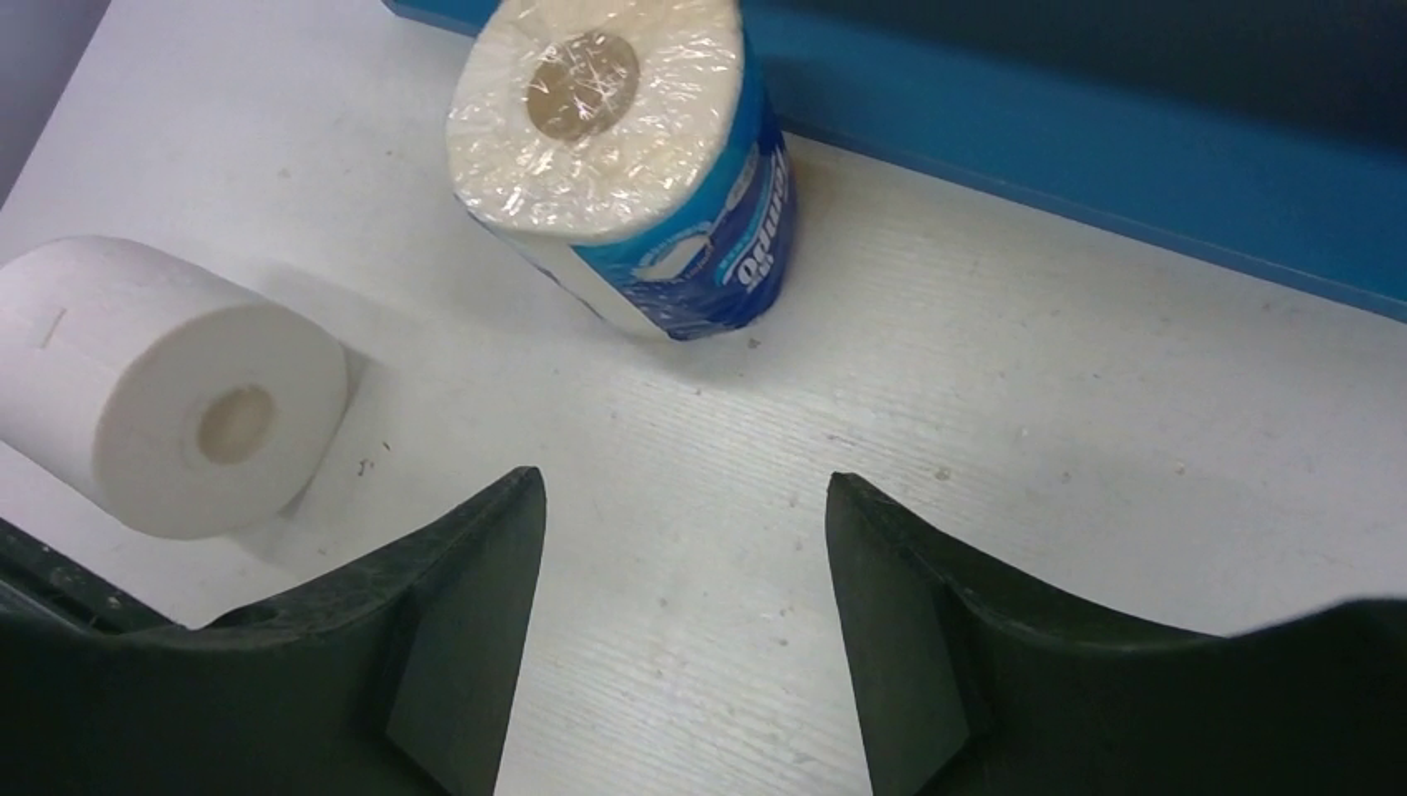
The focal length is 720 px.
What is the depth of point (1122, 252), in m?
0.278
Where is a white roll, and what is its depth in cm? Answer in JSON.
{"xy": [173, 388], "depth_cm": 27.9}
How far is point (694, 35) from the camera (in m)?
0.221
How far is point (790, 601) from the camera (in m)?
0.282
